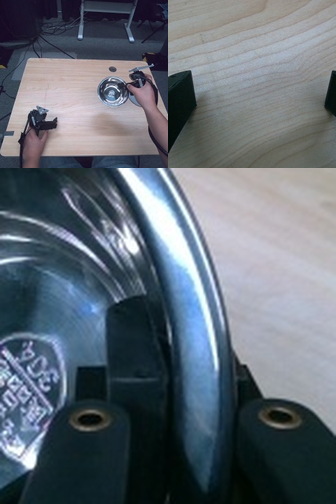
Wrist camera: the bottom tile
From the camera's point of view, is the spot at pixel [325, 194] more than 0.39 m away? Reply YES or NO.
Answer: NO.
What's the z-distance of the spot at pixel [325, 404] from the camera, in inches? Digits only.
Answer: 9.5
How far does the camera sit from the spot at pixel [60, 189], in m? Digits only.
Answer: 0.133
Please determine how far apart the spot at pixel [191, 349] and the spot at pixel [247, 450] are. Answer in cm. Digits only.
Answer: 1.7
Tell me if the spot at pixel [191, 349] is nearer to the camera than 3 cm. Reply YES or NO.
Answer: NO.
